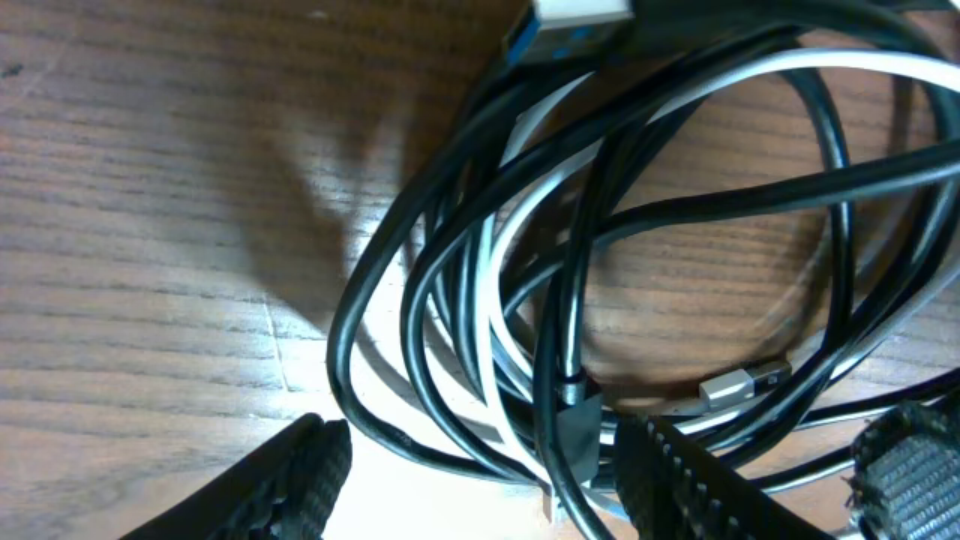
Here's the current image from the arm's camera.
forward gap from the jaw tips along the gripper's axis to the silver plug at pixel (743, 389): 38 millimetres
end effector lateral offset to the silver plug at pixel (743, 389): right by 74 millimetres
